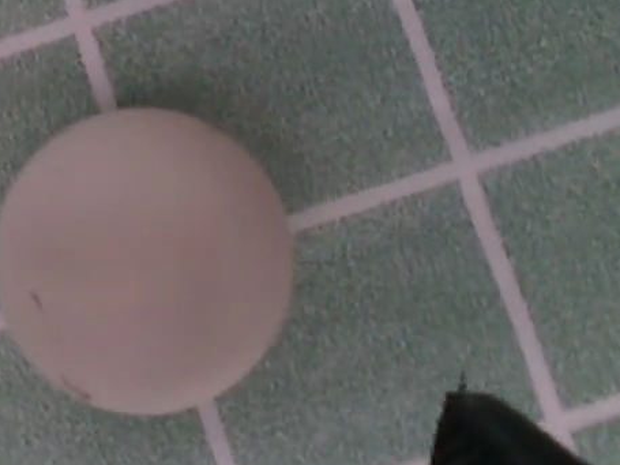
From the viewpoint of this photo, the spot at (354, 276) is 19.7 cm away.
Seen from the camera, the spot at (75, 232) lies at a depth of 18.6 cm.
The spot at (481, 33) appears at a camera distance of 20.2 cm.
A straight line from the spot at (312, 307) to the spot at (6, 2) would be 6.9 cm long.
